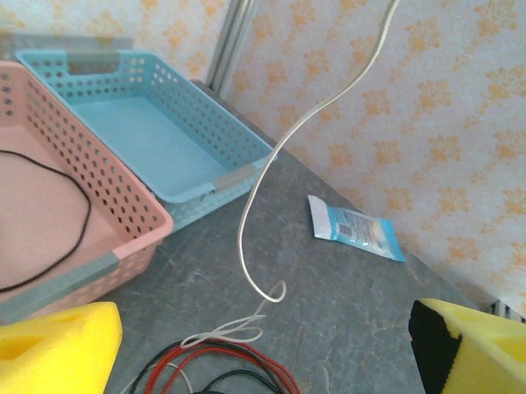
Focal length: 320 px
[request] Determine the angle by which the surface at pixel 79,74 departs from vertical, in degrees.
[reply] 10
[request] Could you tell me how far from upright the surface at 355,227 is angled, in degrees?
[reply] 82
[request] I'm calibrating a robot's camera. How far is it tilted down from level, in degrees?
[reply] 37
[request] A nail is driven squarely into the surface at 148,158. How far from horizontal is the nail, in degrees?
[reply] 89
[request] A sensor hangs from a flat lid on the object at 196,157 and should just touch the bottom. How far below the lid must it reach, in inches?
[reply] 3.2
